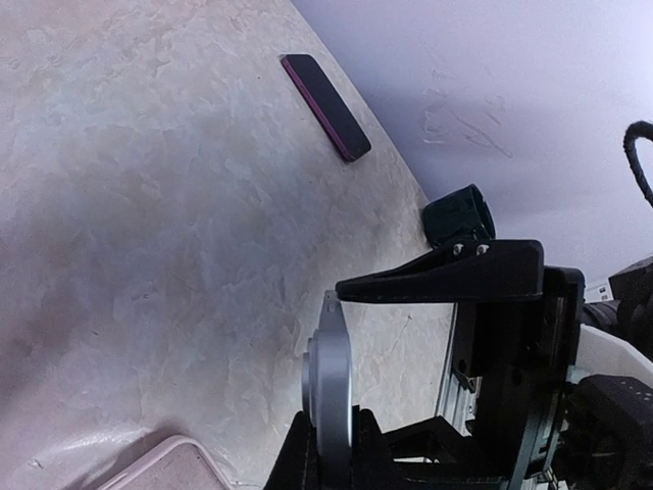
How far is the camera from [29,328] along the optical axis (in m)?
0.125

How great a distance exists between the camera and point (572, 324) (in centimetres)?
12.2

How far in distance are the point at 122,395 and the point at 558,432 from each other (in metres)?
0.210

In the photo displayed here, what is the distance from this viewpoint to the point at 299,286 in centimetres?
27.8

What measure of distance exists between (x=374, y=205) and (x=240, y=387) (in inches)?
10.75

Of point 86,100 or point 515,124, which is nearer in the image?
point 86,100

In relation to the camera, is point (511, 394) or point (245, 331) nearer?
point (511, 394)

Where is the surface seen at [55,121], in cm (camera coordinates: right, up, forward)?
(-16.0, 7.3, 16.1)

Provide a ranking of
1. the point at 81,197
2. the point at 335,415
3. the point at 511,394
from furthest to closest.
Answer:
1. the point at 81,197
2. the point at 511,394
3. the point at 335,415

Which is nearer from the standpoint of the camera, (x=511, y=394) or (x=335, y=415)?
(x=335, y=415)

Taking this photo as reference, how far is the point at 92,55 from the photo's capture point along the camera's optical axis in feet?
0.618

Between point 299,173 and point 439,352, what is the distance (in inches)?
10.98

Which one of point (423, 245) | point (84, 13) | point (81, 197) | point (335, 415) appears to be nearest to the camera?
point (335, 415)

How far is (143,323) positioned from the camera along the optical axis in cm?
17.5

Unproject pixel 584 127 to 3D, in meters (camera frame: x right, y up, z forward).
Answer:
(0.419, 0.194, 0.464)

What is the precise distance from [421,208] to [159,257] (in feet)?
1.363

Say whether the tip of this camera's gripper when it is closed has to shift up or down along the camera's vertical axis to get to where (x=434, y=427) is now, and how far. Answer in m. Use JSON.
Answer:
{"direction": "down", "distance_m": 0.041}

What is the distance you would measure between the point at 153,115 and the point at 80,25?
0.323 feet

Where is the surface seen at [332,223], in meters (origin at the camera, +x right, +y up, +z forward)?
(0.004, 0.021, 0.338)

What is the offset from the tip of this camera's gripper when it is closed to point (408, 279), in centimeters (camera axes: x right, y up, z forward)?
(2.8, 3.8, 3.6)

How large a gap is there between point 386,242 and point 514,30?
38.9 centimetres

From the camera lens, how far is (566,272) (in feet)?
0.407

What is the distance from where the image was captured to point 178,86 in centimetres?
24.3

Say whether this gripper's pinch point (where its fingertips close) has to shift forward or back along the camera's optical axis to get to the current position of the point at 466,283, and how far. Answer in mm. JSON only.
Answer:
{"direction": "forward", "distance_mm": 32}

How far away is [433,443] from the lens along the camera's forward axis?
155 mm

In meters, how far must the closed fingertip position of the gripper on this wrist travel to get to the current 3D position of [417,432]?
0.089

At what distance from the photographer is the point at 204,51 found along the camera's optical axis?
27.7cm
